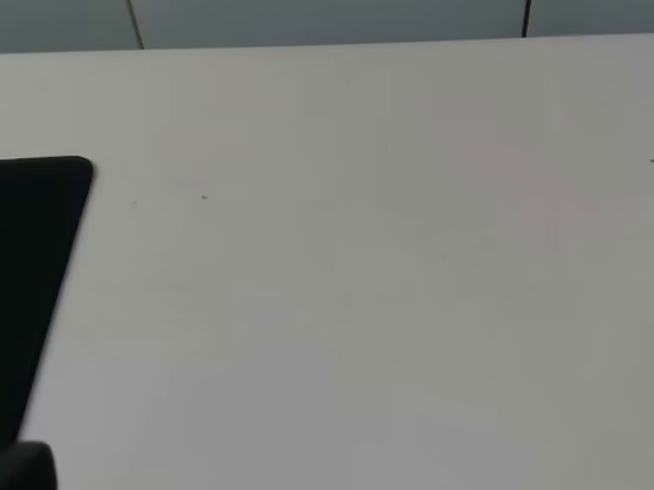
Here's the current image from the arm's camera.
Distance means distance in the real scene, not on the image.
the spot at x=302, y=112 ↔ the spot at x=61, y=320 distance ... 9 in
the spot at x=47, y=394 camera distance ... 17 in
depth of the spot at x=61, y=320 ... 19 in
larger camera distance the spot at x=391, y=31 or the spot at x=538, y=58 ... the spot at x=391, y=31
